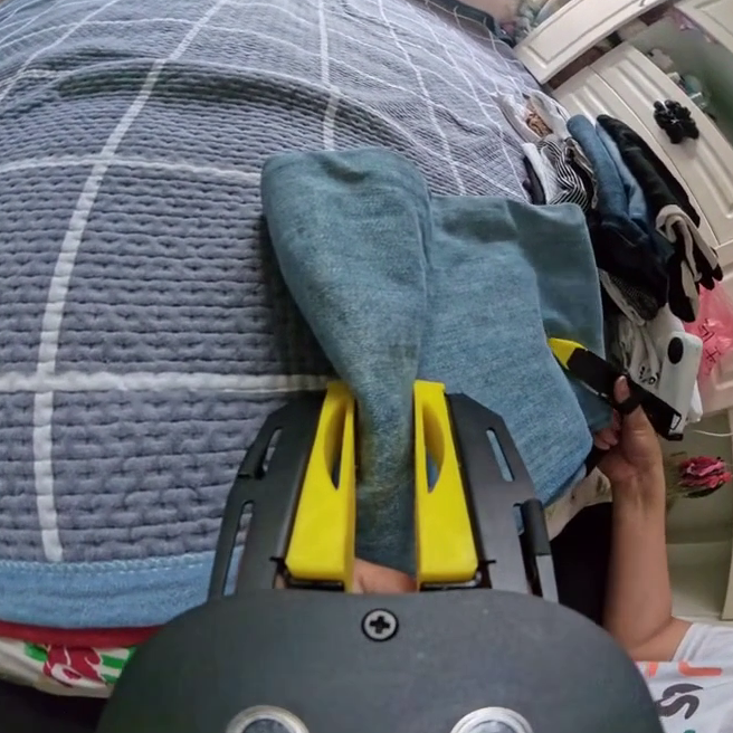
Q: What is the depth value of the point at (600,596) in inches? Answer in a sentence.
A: It's roughly 8.8 inches from the lens.
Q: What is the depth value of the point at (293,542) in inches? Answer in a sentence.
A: It's roughly 2.6 inches from the lens.
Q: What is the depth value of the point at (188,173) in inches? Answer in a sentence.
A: It's roughly 6.7 inches from the lens.
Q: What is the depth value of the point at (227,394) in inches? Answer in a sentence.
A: It's roughly 6.0 inches from the lens.
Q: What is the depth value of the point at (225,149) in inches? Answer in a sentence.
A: It's roughly 7.4 inches from the lens.
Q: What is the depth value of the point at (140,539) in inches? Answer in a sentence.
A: It's roughly 4.2 inches from the lens.
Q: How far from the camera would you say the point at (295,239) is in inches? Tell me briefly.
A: 5.5 inches.
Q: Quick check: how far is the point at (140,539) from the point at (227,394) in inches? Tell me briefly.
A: Around 3.3 inches.
